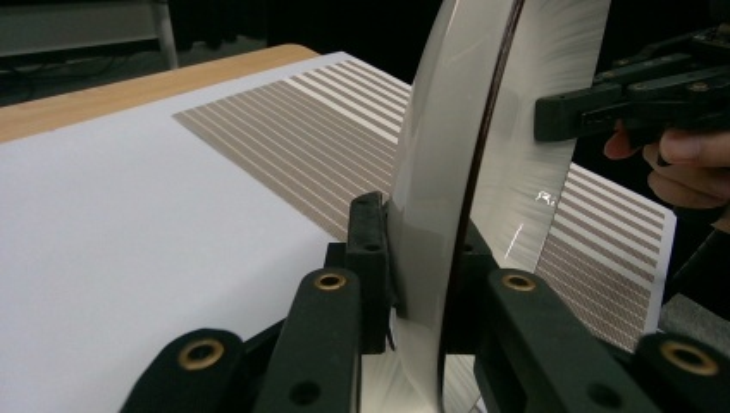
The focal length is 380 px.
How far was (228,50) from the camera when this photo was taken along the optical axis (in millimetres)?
1849

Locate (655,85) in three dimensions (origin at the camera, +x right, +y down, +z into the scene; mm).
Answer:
(139, -59, 178)

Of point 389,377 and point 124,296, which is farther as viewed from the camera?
point 124,296

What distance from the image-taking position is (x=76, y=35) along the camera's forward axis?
132.3 centimetres

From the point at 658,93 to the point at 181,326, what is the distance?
28.6cm

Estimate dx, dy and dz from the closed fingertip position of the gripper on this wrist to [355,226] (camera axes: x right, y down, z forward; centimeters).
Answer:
(-1.2, -0.3, -2.0)

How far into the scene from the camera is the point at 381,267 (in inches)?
3.15

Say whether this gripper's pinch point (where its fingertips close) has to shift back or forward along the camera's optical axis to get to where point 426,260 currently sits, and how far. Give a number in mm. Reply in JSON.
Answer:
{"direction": "back", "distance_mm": 41}

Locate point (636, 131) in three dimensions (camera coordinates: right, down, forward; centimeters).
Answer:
(15.5, -4.3, 21.3)

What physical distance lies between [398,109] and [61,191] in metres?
0.35

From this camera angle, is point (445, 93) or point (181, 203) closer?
point (445, 93)

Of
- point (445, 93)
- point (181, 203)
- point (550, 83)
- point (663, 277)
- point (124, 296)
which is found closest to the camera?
point (445, 93)

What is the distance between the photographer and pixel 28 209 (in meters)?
0.27

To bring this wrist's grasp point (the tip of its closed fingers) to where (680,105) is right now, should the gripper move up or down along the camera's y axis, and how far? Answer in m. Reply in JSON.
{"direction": "up", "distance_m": 0.055}

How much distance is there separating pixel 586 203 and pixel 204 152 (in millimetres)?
387

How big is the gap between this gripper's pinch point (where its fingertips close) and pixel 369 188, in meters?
0.24

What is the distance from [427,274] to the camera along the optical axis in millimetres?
73

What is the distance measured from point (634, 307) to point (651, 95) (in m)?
0.20

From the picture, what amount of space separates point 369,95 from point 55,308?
38.5 cm

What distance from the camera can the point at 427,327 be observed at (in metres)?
0.07

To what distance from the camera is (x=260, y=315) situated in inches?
9.47

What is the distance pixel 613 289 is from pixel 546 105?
20.2 cm

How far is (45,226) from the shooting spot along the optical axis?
10.32 inches

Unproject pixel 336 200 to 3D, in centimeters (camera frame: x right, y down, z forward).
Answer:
(-2.5, -0.6, 33.1)

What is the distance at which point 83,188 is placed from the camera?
0.29 metres

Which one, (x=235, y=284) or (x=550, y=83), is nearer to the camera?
(x=550, y=83)

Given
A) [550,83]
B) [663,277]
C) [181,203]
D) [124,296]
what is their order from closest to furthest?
[550,83] < [124,296] < [181,203] < [663,277]
